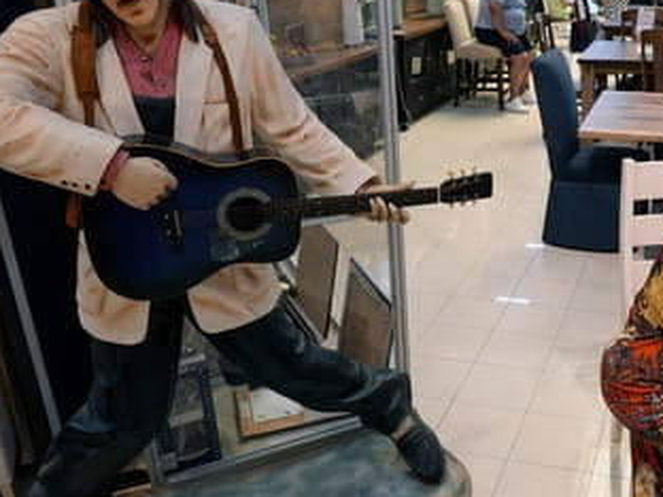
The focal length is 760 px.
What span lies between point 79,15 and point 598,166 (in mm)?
2874

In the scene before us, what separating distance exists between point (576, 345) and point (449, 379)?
1.91 ft

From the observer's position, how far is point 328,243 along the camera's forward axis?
2.98 m

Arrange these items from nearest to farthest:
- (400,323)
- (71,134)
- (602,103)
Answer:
(71,134)
(400,323)
(602,103)

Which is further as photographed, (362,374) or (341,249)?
(341,249)

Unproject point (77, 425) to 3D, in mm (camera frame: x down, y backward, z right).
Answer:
(443, -2180, -606)

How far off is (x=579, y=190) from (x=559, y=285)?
0.59 meters

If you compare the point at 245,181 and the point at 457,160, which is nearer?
the point at 245,181

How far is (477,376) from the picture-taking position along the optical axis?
3.03m

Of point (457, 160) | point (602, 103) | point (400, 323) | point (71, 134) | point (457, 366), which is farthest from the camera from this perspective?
point (457, 160)

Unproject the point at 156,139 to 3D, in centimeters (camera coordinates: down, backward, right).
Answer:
(-24, -179, -36)

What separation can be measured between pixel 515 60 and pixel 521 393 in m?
4.71

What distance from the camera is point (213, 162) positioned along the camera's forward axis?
5.86 ft

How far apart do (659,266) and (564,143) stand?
236cm

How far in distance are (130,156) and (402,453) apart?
48.4 inches

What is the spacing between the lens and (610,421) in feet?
8.54

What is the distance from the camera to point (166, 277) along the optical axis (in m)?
1.88

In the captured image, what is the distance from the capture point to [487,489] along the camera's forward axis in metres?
2.42

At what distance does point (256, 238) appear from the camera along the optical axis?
6.13 feet

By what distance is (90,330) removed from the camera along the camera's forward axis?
202 centimetres

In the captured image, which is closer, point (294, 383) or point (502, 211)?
point (294, 383)

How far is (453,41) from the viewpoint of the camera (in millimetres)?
6960

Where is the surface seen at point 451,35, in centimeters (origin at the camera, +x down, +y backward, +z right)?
(-199, -701, 112)
